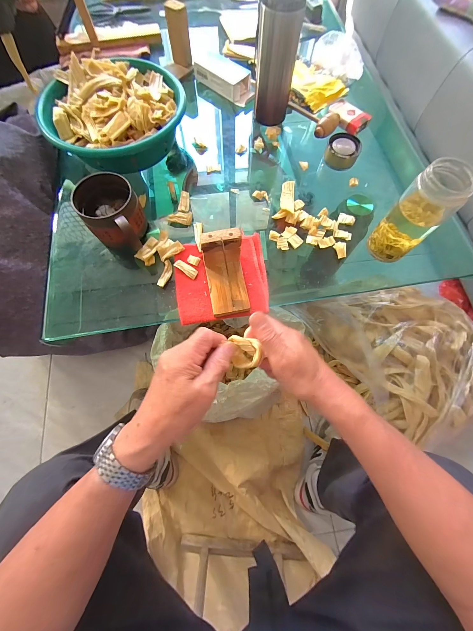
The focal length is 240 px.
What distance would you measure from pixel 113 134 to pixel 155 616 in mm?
721

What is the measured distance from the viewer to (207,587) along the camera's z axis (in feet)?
2.000

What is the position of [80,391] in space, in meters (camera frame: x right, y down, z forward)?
(-0.486, 0.238, 0.754)

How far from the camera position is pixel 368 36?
1094 mm

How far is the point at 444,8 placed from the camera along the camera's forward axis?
0.708 meters

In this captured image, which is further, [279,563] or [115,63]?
[279,563]

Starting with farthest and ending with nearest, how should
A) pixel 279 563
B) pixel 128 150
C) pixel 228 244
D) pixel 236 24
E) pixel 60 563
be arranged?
pixel 236 24 → pixel 279 563 → pixel 128 150 → pixel 228 244 → pixel 60 563

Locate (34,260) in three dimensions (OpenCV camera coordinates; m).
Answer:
(-0.414, -0.112, 0.494)

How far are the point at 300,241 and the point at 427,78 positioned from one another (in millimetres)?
873

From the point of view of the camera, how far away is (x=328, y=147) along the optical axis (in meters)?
0.492

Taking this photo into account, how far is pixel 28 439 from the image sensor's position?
72.3 centimetres

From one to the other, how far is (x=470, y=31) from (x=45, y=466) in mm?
1373

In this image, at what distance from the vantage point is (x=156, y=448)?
0.765 feet

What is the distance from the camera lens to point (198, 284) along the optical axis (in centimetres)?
41.4

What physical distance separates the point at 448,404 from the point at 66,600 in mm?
834

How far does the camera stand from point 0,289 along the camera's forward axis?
487mm

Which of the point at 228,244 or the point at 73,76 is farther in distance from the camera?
the point at 73,76

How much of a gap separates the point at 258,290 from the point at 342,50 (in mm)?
665

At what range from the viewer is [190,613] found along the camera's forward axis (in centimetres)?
33.2

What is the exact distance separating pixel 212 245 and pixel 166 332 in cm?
23.4

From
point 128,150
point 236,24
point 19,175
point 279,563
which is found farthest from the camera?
point 236,24

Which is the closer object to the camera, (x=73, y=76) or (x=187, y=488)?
(x=73, y=76)

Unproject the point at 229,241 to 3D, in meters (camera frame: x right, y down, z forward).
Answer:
(-0.010, -0.109, 0.355)
